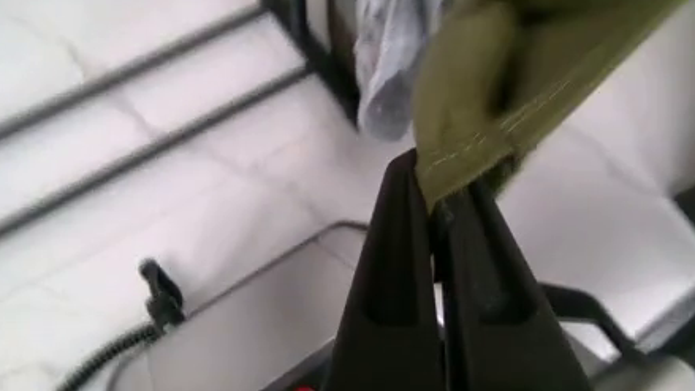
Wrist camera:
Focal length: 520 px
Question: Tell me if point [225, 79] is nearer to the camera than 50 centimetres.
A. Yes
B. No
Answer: B.

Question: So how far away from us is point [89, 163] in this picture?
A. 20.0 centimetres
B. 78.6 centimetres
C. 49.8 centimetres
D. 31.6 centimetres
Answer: B.

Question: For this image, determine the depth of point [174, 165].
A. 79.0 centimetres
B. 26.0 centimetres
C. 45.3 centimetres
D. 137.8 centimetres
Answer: A.

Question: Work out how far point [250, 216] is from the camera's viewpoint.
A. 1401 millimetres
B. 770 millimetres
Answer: B.

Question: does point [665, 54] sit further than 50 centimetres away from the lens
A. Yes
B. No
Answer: A.

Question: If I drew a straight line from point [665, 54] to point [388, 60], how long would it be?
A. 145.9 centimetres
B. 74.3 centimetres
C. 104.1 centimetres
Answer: B.

